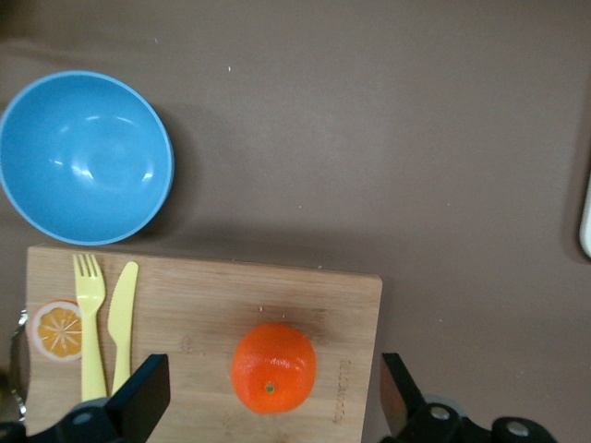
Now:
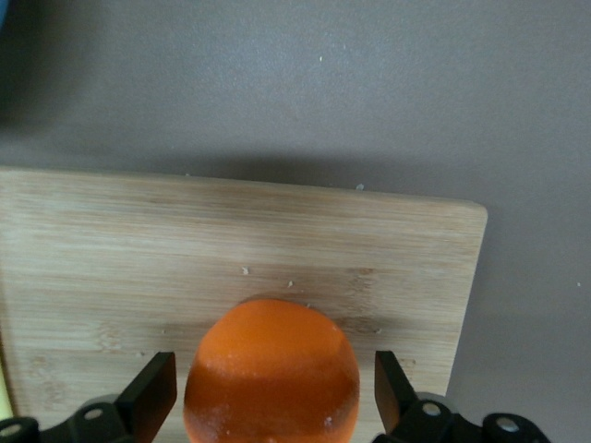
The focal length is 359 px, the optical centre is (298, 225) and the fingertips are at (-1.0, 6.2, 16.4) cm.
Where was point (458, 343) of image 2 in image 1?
[373, 352]
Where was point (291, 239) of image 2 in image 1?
[284, 293]
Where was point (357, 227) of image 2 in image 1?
[317, 287]
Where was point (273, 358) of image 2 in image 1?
[272, 354]
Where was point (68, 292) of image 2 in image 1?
[169, 318]
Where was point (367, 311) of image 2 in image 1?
[323, 332]
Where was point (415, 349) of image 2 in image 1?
[349, 354]
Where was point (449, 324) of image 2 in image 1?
[367, 340]
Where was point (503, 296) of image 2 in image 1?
[398, 327]
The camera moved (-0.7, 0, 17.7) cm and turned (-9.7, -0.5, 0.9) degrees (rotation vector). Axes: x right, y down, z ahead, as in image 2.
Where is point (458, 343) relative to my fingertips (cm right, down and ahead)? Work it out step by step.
Same point in image 1: (373, 352)
Lens distortion: small
Corrected for the turn = (373, 352) rotated by (9.7, 0.5, -0.9) degrees = (374, 286)
Parallax in x = 374 - 458 = -84 px
Pixels from centre = 374 - 298 = 76 px
Depth = (focal length * move right - pixels from centre * move ahead) / parallax = (359 * (-0.7) - 76 * 17.7) / (-84) = (-251.3 - 1345.2) / (-84) = -1596.5 / (-84) = 19.0 cm
Right of the camera = (x - centre x) * depth / focal length = (458 - 298) * 19.0 / 359 = 8.5 cm
Down from the camera = (y - centre y) * depth / focal length = (343 - 225) * 19.0 / 359 = 6.2 cm
Offset = (right, down, depth) - fingertips = (8.5, 6.2, 19.0) - (-1.0, 6.2, 16.4) = (9.5, 0.0, 2.6) cm
If I closed now, would that point be between the fingertips? no
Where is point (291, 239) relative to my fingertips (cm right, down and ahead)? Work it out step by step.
Same point in image 1: (284, 293)
Lens distortion: small
Corrected for the turn = (284, 293) rotated by (9.7, 0.5, -0.9) degrees = (288, 232)
Parallax in y = 232 - 239 = -7 px, too small to triangulate
Depth by eye: about 16.8 cm
Right of the camera = (x - centre x) * depth / focal length = (291 - 298) * 16.8 / 359 = -0.3 cm
Down from the camera = (y - centre y) * depth / focal length = (239 - 225) * 16.8 / 359 = 0.7 cm
Offset = (right, down, depth) - fingertips = (-0.3, 0.7, 16.8) - (-1.0, 6.2, 16.4) = (0.7, -5.5, 0.4) cm
If I closed now, would that point be between the fingertips? no
